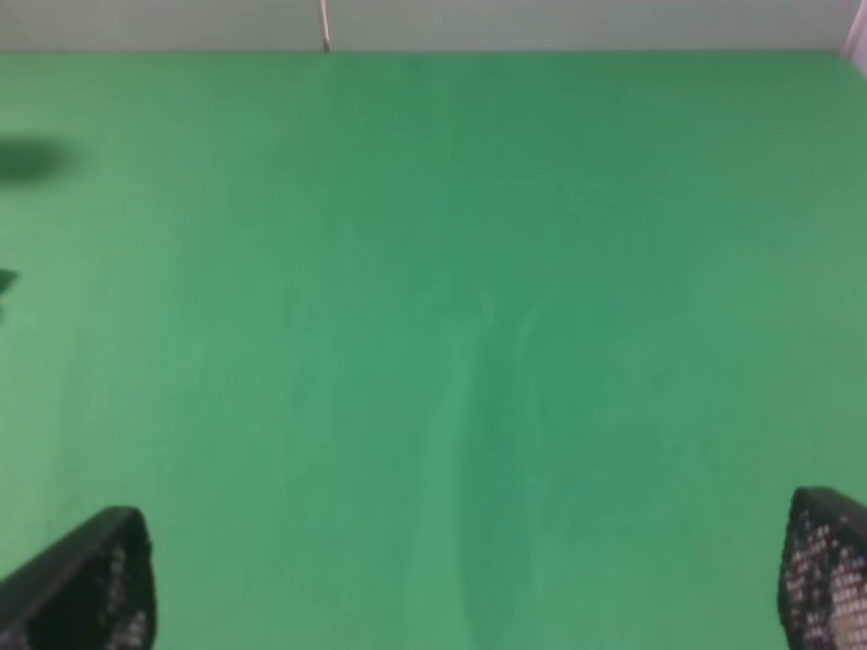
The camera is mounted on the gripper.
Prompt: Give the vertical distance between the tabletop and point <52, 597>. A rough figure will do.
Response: It's 11 inches up.

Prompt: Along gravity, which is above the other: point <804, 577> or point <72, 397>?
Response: Point <804, 577> is higher.

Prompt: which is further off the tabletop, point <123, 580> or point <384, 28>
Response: Point <123, 580> is higher.

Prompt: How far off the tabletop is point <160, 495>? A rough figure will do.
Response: Its height is 0 inches.

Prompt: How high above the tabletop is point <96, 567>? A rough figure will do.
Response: It's 10 inches up.

